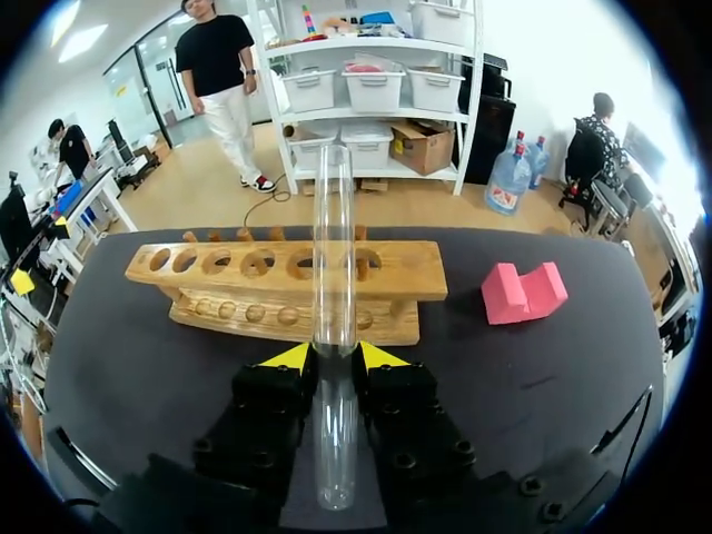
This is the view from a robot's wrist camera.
| camera depth of the spot at pixel (226, 145) | 1.34 metres |
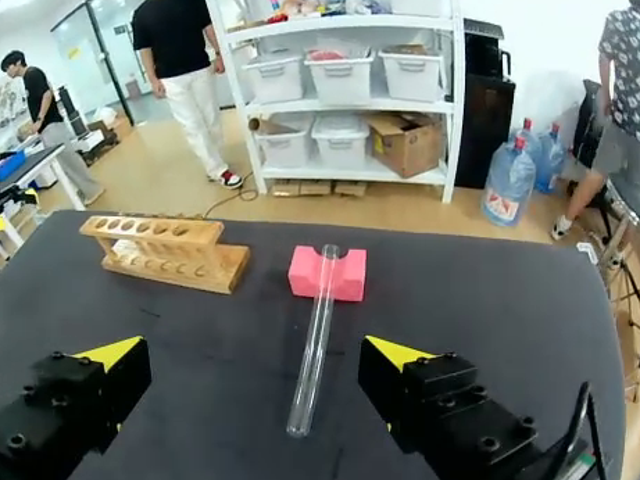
| camera depth of the spot at pixel (236, 132) | 2.66 metres |
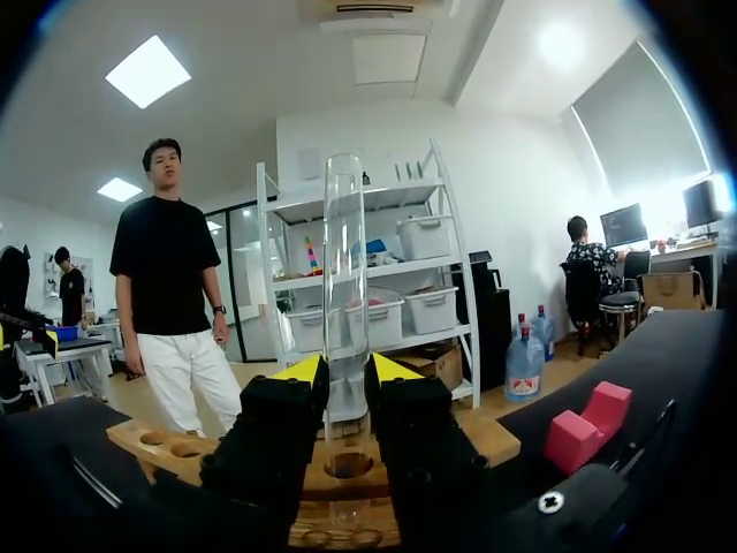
| camera depth of the spot at pixel (450, 270) | 1.76 metres |
